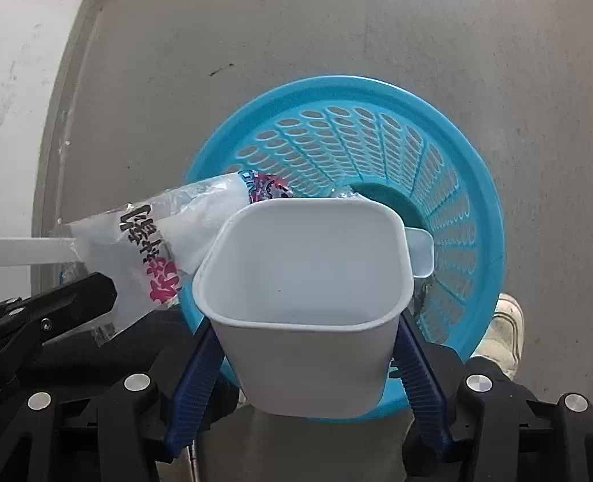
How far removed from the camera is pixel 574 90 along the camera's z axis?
381 mm

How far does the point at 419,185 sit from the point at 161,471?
0.749 m

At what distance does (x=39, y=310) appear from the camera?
11.1cm

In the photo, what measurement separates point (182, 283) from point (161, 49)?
662 mm

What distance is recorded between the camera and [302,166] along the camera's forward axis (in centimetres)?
39.7

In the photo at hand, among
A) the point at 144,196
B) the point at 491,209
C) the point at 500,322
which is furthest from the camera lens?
the point at 144,196

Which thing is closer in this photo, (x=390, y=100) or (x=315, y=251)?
(x=315, y=251)

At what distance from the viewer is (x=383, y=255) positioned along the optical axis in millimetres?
121

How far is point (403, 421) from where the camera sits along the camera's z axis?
473 mm

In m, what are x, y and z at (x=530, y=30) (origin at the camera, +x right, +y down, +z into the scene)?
(0.378, -0.339, 0.399)

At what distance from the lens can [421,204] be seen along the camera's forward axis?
0.423 meters

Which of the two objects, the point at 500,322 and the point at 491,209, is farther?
the point at 500,322

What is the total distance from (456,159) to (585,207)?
34.1cm

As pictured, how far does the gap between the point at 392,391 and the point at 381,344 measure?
18.5 centimetres

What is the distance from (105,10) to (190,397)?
1.037 metres

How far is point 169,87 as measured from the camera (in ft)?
2.009

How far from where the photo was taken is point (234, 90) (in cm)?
56.6

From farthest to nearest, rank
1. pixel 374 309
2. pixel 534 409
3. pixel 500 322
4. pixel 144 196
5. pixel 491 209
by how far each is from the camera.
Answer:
pixel 144 196 > pixel 500 322 > pixel 491 209 > pixel 374 309 > pixel 534 409

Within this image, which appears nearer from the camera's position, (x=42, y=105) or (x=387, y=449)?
(x=387, y=449)

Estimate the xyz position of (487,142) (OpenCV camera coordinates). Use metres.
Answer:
(0.272, -0.139, 0.436)

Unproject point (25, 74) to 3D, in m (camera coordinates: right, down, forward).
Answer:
(-0.633, -0.376, 0.563)

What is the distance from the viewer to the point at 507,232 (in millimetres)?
428

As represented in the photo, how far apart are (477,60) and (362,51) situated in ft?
0.604
